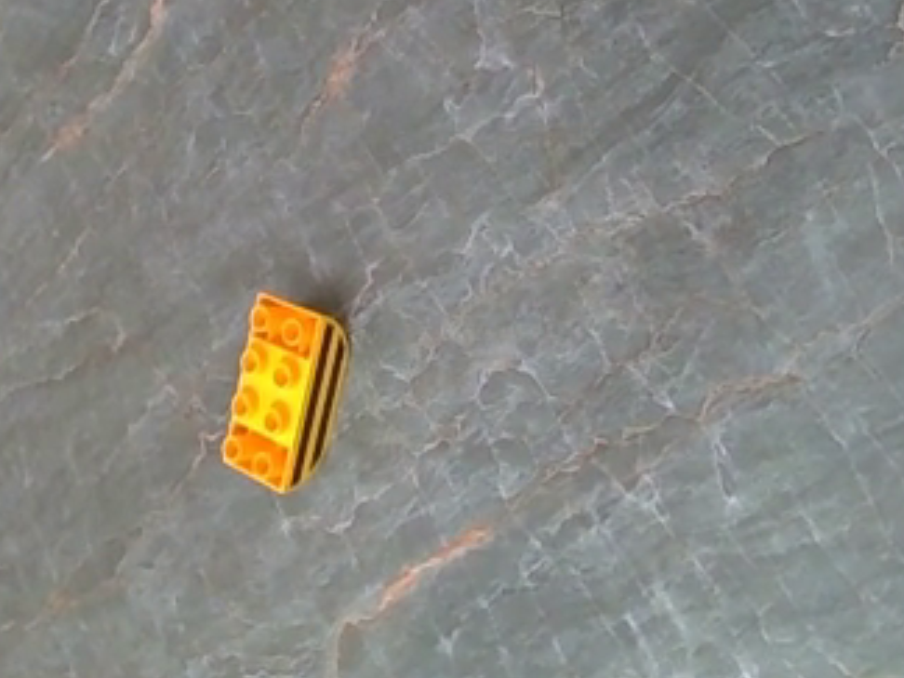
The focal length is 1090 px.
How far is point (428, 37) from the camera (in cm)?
37.1
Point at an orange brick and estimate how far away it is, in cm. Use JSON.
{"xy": [283, 392], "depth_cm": 37.7}
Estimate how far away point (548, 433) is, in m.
0.334
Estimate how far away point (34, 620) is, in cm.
49.2
